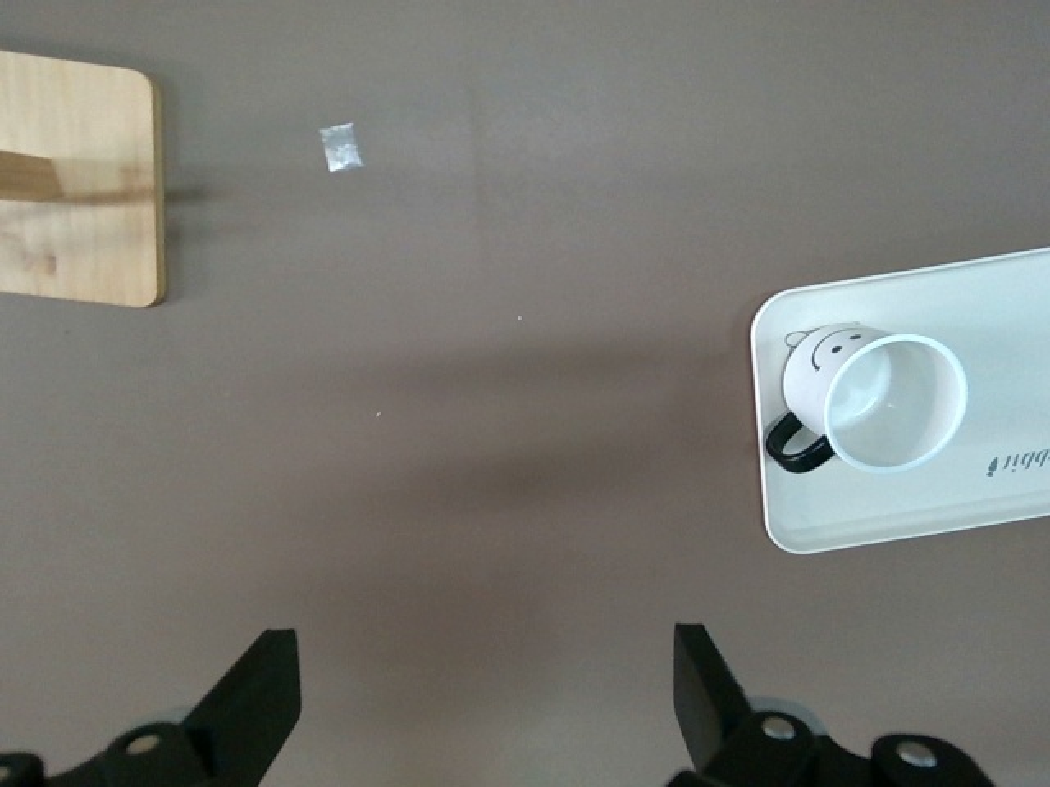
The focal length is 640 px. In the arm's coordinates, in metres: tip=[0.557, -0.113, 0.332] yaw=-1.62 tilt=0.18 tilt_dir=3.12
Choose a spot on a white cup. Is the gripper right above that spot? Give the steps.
White cup: pixel (880, 397)
Where the gripper would land: (513, 367)
Error right in the image ≈ 0.282 m
Error up in the image ≈ -0.028 m
Image right, in the arm's axes = (cos(yaw), sin(yaw)) = (cos(-1.62), sin(-1.62)) = (-0.049, -0.999)
Image up, in the arm's axes = (-sin(yaw), cos(yaw)) = (0.999, -0.049)
Move = error right × image right + error up × image up = 0.282 × (-0.049, -0.999) + (-0.028) × (0.999, -0.049) = (-0.042, -0.280) m
Target = tip + move = (0.557, -0.113) + (-0.042, -0.280) = (0.515, -0.393) m
Length of the move = √((-0.042)² + (-0.280)²) = 0.283 m
Lined up (within 0.02 m)? 0.283 ≥ 0.02, so no
